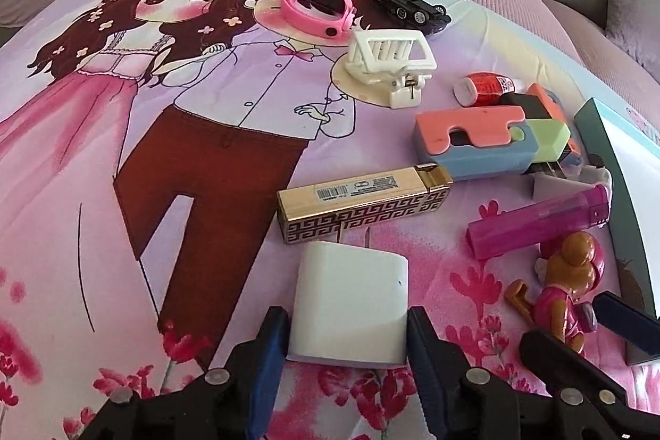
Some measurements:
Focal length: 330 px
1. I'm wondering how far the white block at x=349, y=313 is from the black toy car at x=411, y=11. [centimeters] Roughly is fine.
23
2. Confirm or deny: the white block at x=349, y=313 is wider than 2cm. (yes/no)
Yes.
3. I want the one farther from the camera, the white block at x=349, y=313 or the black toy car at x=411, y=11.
black toy car
